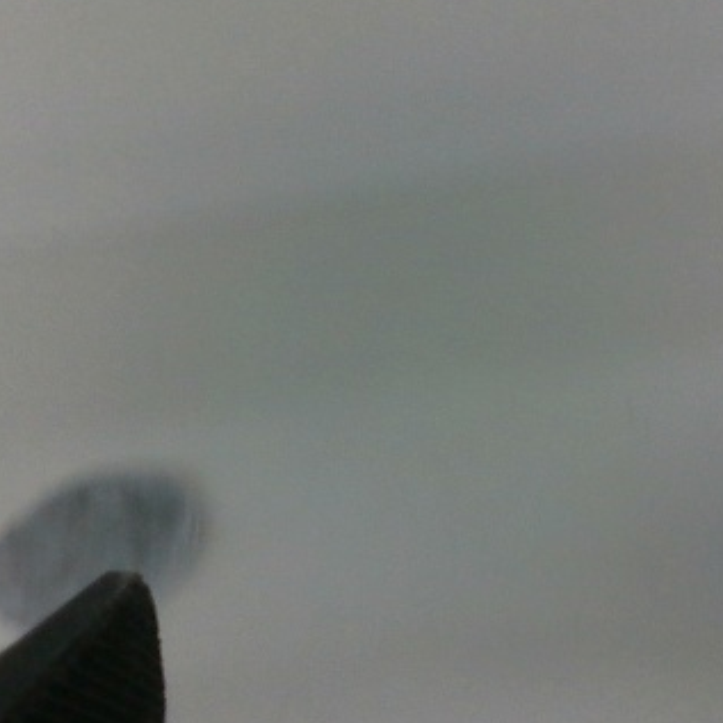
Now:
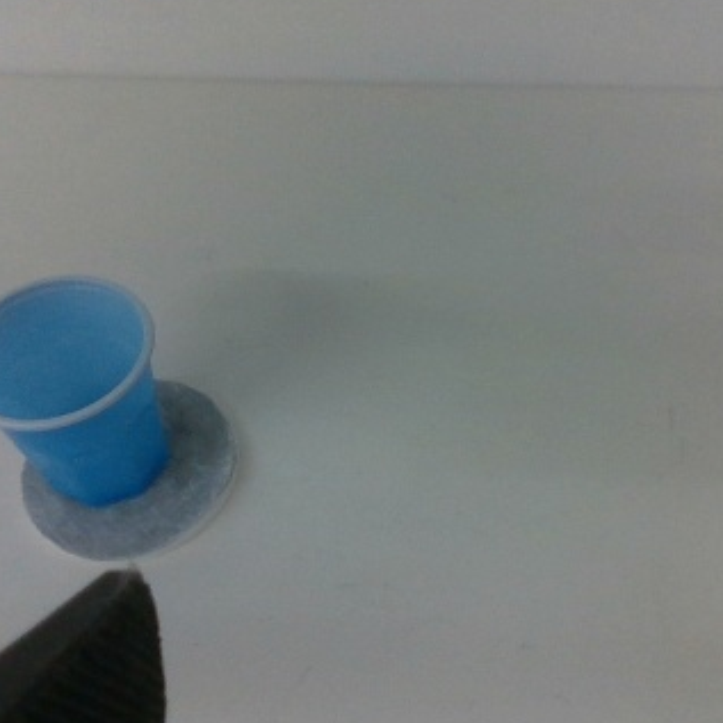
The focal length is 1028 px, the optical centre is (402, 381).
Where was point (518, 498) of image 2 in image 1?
[486, 502]
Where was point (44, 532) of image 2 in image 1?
[5, 619]
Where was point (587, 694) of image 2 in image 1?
[582, 671]
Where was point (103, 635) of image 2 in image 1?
on the gripper
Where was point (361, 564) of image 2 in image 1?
[332, 592]
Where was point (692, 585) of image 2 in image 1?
[675, 548]
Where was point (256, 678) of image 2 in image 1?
[233, 720]
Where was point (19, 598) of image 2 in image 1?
out of view
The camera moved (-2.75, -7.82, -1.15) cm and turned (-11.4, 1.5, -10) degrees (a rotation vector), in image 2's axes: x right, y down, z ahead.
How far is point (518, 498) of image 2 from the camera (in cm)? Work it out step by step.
Same point in image 1: (486, 502)
Lens distortion: small
Corrected for the turn = (486, 502) rotated by (11.4, -1.5, 10) degrees = (454, 308)
Shift in y = 308 − 498 = -190 px
Pixels from centre = 308 − 381 = -73 px
Depth = (focal length × move down − pixels from centre × move ahead) / shift = (1028 × (-7.82) − (-73) × (-1.15)) / (-190) = (-8038.96 − 83.95) / (-190) = -8122.91 / (-190) = 42.8 cm
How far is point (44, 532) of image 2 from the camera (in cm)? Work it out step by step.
Same point in image 1: (5, 619)
Lens distortion: small
Corrected for the turn = (5, 619) rotated by (11.4, -1.5, 10) degrees = (-36, 339)
Shift in y = 339 − 532 = -193 px
Pixels from centre = 339 − 381 = -42 px
Depth = (focal length × move down − pixels from centre × move ahead) / shift = (1028 × (-7.82) − (-42) × (-1.15)) / (-193) = (-8038.96 − 48.3) / (-193) = -8087.26 / (-193) = 41.9 cm
